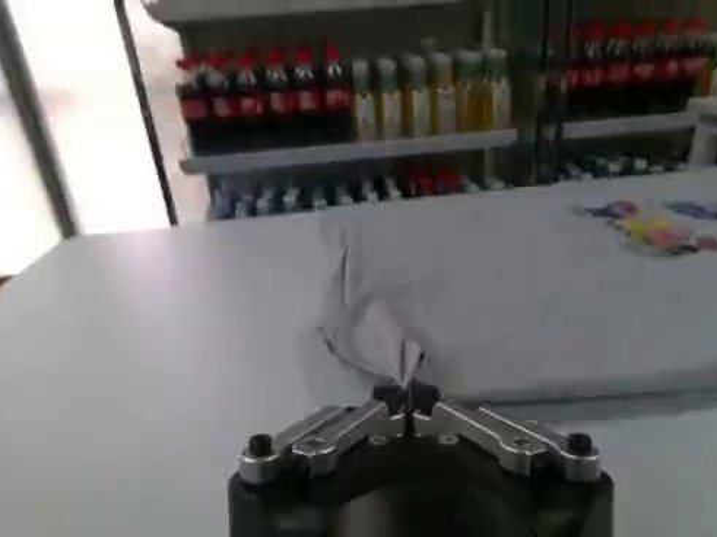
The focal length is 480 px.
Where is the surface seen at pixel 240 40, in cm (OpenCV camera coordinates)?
(-35.5, -68.9, 146.8)

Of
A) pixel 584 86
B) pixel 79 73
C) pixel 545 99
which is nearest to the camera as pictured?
pixel 545 99

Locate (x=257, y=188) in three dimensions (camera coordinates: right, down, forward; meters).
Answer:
(-0.310, -0.246, 1.505)

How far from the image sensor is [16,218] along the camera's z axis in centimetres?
196.0

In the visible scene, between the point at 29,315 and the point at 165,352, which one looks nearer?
the point at 165,352

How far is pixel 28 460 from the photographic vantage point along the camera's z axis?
23.9 cm

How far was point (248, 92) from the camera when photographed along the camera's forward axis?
1.223 meters

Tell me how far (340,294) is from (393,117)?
100.5 centimetres

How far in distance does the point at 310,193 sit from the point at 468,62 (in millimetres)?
568

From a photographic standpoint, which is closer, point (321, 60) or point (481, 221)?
point (481, 221)

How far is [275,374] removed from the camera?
0.935ft

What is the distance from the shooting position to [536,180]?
4.147 ft

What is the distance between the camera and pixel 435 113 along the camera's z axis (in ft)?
4.184

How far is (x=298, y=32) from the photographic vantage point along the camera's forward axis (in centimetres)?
147.2

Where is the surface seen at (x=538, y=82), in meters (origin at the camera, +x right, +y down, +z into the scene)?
(0.437, -0.452, 1.156)

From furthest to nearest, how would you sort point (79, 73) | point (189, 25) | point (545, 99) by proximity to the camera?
point (79, 73)
point (189, 25)
point (545, 99)

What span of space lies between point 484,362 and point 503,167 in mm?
1274

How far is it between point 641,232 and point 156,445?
0.424 meters

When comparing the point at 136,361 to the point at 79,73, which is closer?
the point at 136,361

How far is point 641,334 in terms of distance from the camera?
0.285 meters

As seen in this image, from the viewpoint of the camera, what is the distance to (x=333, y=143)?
49.53 inches

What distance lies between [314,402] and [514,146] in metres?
1.226

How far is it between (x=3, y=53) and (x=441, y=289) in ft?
6.514
